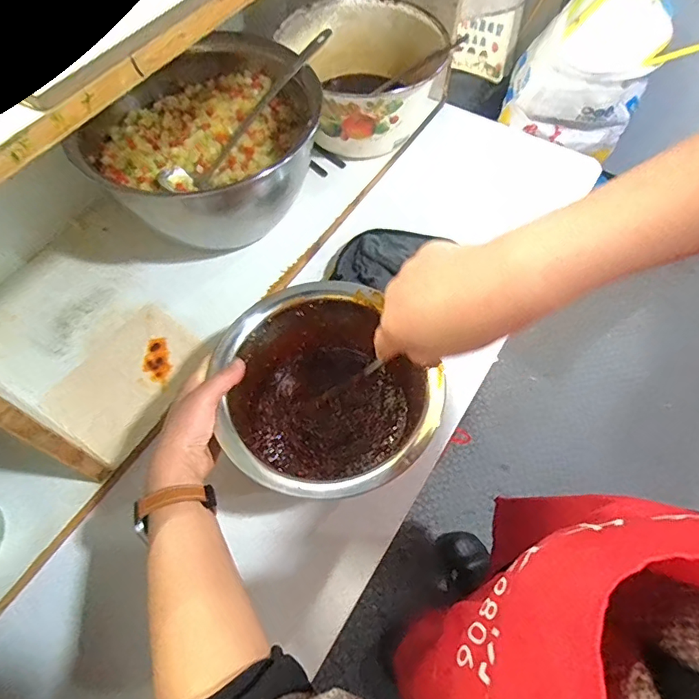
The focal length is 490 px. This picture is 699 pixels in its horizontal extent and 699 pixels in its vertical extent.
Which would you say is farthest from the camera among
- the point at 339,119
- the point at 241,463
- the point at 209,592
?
the point at 339,119

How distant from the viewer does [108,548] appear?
0.50 meters

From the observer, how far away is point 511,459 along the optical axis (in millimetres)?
1472

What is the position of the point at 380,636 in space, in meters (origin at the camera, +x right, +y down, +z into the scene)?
(0.079, 0.722, 1.224)

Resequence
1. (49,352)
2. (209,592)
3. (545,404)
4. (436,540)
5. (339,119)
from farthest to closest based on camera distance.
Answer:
(545,404)
(436,540)
(339,119)
(49,352)
(209,592)

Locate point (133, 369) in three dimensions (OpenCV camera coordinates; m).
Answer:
(-0.250, 0.023, 0.562)

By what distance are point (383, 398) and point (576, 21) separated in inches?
51.55

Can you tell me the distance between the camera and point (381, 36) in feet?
2.40

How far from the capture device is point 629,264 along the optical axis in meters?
0.23

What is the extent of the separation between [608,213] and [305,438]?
1.176ft

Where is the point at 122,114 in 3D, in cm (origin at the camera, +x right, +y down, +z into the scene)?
(-29.6, -30.5, 63.3)

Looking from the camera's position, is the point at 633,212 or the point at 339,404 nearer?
the point at 633,212

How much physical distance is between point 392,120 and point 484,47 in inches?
47.59

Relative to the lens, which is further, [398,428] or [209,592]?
[398,428]

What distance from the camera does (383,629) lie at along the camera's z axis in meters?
1.23

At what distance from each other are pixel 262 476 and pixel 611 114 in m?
1.47

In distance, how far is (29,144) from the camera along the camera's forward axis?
10.82 inches

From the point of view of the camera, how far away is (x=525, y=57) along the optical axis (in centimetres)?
145.2

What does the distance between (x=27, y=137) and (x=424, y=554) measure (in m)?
1.31

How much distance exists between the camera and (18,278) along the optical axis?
62.5 cm

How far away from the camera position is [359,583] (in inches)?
18.41

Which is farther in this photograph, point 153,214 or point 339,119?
point 339,119

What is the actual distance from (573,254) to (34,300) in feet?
2.05
